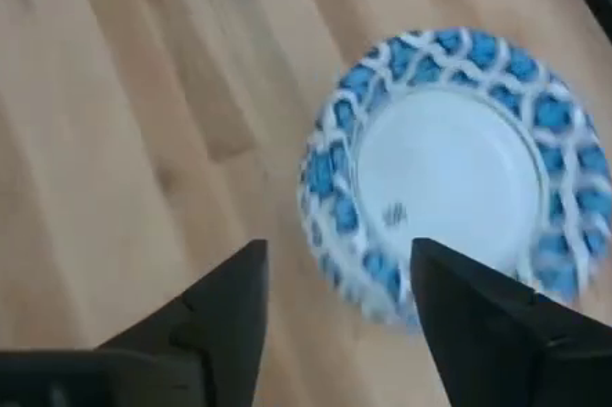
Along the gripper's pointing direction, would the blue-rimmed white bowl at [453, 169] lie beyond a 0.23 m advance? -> No
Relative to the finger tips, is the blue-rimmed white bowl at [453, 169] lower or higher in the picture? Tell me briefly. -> The blue-rimmed white bowl at [453, 169] is higher in the picture.
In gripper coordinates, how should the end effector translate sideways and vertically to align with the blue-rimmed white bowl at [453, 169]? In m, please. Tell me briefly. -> Move the gripper 0.087 m right and 0.037 m down.
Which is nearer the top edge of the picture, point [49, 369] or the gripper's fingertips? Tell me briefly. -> The gripper's fingertips are nearer the top of the picture than point [49, 369].
